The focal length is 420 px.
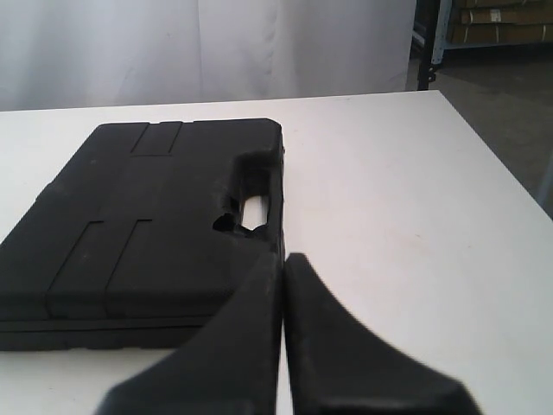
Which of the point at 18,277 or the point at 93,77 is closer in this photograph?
the point at 18,277

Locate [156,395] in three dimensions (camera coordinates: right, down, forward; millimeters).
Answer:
(-15, 25, 53)

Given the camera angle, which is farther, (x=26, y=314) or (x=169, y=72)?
(x=169, y=72)

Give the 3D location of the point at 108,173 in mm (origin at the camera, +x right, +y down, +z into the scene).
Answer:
(-157, -16, 401)

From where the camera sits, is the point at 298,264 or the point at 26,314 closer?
the point at 298,264

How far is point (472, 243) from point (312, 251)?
5.67 inches

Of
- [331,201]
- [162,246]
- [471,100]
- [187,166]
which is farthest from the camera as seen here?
[471,100]

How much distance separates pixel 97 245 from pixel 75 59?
22.35 inches

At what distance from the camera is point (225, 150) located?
1.418 feet

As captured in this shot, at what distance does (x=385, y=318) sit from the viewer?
1.062ft

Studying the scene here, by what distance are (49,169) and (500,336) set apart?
0.51m

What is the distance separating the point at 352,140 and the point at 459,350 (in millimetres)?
313

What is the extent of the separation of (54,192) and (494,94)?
2.34m

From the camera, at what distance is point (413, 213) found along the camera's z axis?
42.6cm

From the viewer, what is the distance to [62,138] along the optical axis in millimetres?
601

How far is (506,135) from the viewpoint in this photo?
6.157 feet

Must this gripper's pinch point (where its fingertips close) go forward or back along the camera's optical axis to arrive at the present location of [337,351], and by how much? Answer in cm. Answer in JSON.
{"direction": "back", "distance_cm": 5.2}

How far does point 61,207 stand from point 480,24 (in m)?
2.74

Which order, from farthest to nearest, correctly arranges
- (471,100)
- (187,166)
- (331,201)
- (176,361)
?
1. (471,100)
2. (331,201)
3. (187,166)
4. (176,361)

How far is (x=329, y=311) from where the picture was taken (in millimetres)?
84

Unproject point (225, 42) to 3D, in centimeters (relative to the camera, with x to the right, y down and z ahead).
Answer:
(-8.6, -25.8, 74.7)

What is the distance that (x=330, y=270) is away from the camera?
368 mm

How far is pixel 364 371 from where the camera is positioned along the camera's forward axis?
0.199 feet

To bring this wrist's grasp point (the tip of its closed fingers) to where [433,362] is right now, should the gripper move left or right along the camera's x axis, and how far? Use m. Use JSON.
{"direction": "right", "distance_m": 0.106}

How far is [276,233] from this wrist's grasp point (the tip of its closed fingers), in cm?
23.7

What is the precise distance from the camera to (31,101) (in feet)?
2.61

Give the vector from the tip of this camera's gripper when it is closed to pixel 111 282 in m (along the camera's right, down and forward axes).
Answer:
(-0.110, 0.027, 0.163)
